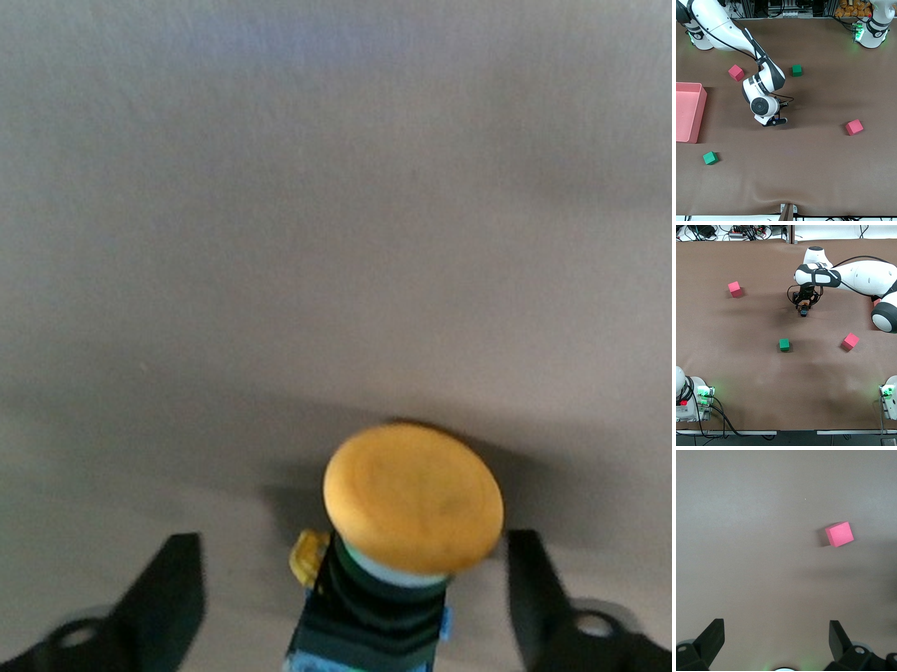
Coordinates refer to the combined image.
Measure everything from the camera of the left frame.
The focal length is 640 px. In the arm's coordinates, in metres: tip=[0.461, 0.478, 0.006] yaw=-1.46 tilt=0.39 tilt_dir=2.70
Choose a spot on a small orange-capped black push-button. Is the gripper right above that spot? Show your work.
Small orange-capped black push-button: at (397, 562)
Spot straight below the gripper: (354, 552)
Gap right in the picture ≈ 0.016 m
Gap up in the picture ≈ 0.022 m
Picture right, in the arm's axes = (cos(yaw), sin(yaw)) = (cos(-1.46), sin(-1.46)) = (0.111, -0.994)
Picture up, in the arm's axes = (-sin(yaw), cos(yaw)) = (0.994, 0.111)
Move = gap right × picture right + gap up × picture up = 0.016 × (0.111, -0.994) + 0.022 × (0.994, 0.111) = (0.024, -0.013) m
Goal = tip + move = (0.461, 0.478) + (0.024, -0.013) = (0.485, 0.465) m
Distance to move = √(0.024² + (-0.013)²) = 0.027 m
Lined up (within 0.02 m)? 0.027 ≥ 0.02, so no
